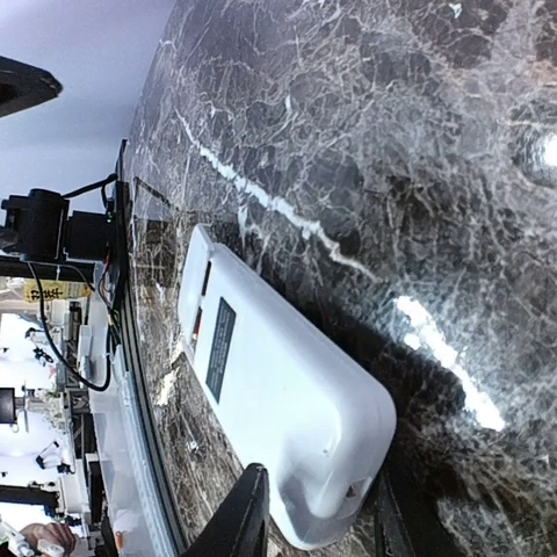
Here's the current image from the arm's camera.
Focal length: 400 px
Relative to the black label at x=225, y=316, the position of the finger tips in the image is lower.
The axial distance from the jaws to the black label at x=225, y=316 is 0.056 m.
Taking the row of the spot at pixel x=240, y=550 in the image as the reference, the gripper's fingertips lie above it.
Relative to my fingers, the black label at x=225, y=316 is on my left.
